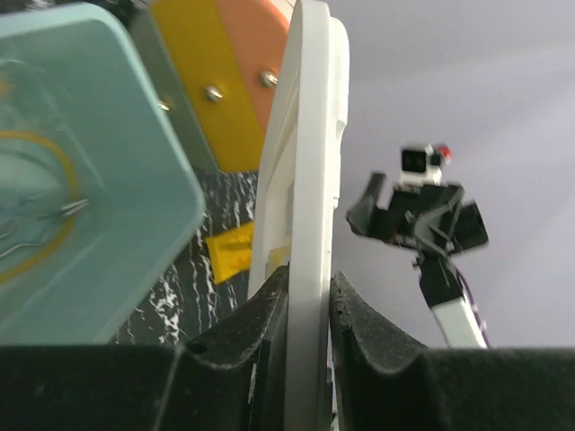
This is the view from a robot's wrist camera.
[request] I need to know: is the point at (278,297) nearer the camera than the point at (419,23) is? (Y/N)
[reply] Y
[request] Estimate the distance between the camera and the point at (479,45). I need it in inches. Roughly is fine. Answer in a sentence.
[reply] Its depth is about 33 in.
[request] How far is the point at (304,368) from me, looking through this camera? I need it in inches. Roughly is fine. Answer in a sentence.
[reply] It's 4 in away.
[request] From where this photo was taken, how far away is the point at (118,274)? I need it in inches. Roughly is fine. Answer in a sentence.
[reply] I'd say 14 in.
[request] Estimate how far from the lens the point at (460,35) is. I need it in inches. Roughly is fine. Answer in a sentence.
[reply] Its depth is about 33 in.
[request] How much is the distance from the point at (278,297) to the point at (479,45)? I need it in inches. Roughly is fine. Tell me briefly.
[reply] About 38 in, straight-line.
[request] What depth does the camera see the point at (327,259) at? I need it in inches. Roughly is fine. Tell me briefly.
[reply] Depth: 4 in.
